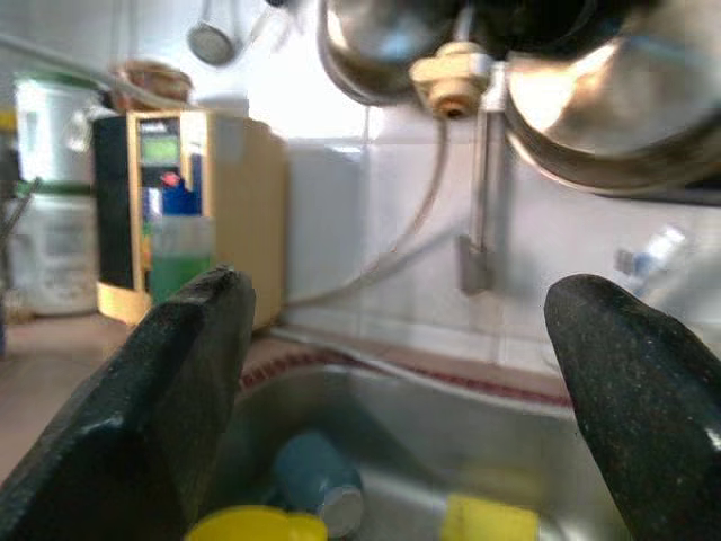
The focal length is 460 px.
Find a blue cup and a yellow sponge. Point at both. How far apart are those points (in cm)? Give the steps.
Blue cup: pixel (317, 479), depth ≈ 47.3 cm
Yellow sponge: pixel (471, 519), depth ≈ 47.4 cm
Difference across the image ≈ 16.7 cm
Depth difference = 47.4 − 47.3 = 0.1 cm
Total distance = √(difference across the image² + depth difference²) = √(16.7² + 0.1²) = 16.7 cm
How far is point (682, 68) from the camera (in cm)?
38.8
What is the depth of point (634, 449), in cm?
7.0
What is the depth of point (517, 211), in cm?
54.0
